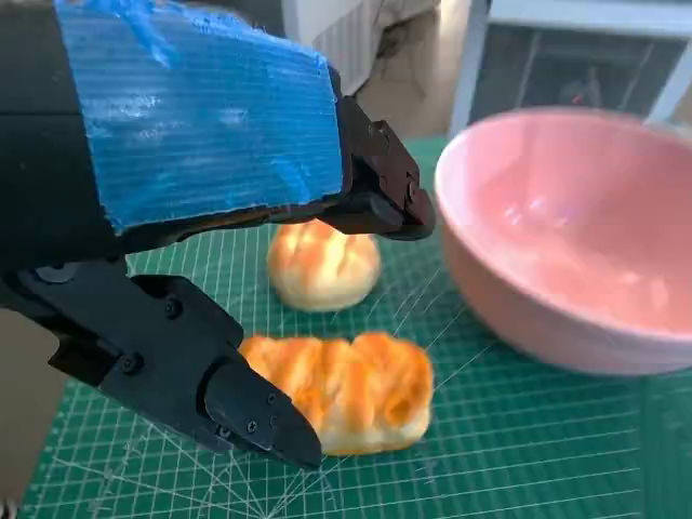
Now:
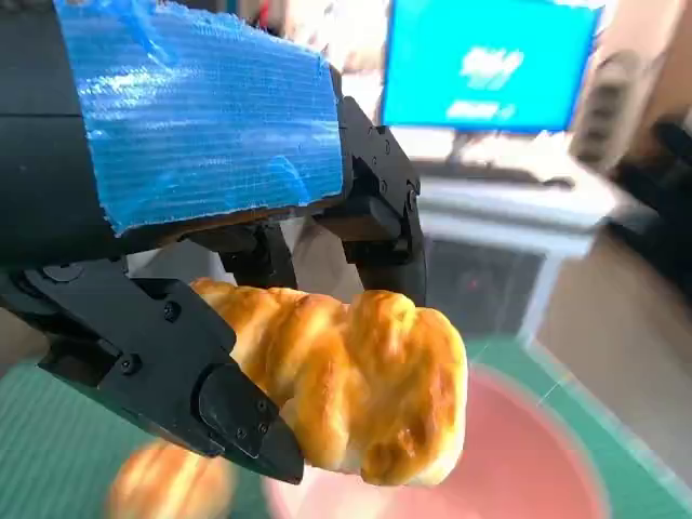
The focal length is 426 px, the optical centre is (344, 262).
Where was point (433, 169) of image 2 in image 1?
out of view
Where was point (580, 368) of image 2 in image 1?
out of view
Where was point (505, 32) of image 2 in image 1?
out of view
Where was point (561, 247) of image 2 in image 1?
out of view
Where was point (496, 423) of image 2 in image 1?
[674, 181]
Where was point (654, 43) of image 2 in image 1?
out of view
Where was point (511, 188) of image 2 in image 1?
out of view
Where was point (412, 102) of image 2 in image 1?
out of view
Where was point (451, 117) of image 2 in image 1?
out of view
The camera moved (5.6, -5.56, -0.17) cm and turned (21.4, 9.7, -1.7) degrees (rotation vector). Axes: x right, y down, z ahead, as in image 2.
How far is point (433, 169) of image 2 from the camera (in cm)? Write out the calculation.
In image 1: out of view, so can't triangulate
Depth by eye ~ 117.4 cm
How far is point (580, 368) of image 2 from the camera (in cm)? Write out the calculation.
In image 1: out of view, so can't triangulate
Depth by eye ~ 170.0 cm
